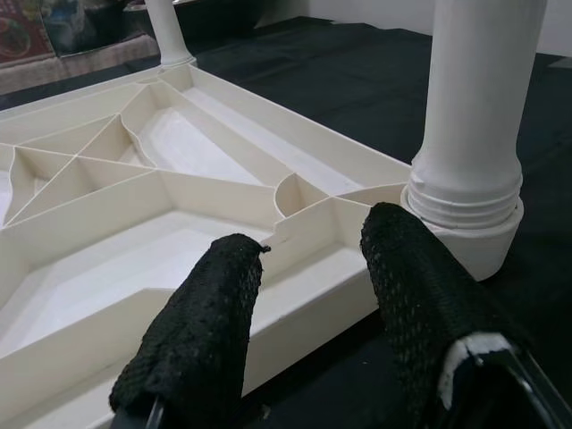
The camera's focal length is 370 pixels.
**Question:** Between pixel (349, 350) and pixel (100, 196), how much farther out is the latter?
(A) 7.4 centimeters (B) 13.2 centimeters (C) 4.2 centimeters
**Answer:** (A)

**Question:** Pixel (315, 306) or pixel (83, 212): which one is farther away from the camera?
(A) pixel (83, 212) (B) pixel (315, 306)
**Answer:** (A)

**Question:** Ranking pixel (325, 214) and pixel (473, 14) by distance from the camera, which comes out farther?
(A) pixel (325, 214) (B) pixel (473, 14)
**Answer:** (A)

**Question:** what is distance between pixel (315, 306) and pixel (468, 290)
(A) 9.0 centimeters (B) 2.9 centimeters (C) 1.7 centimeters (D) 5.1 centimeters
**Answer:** (A)

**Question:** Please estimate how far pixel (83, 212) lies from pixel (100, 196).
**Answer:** 1.4 centimeters

